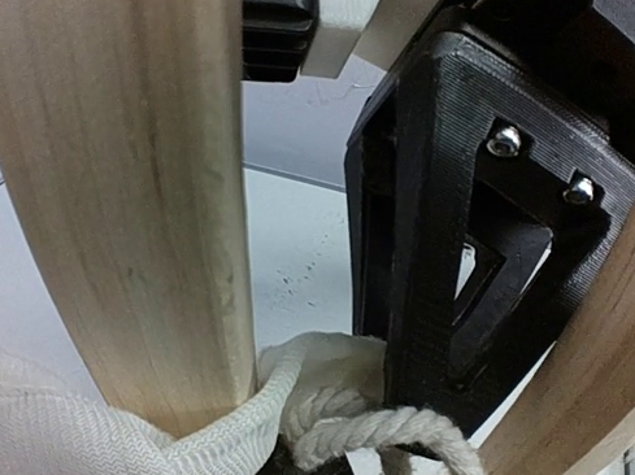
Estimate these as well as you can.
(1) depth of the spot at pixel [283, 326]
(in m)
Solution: Somewhere near 0.334 metres.
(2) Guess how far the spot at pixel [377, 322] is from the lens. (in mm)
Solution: The spot at pixel [377, 322] sits about 111 millimetres away.
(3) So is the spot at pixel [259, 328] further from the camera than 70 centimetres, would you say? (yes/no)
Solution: no
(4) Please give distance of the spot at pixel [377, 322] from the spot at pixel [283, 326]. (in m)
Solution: Roughly 0.231 metres.
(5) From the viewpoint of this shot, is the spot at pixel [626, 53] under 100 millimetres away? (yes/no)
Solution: yes
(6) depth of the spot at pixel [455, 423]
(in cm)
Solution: It's 8.2 centimetres away.
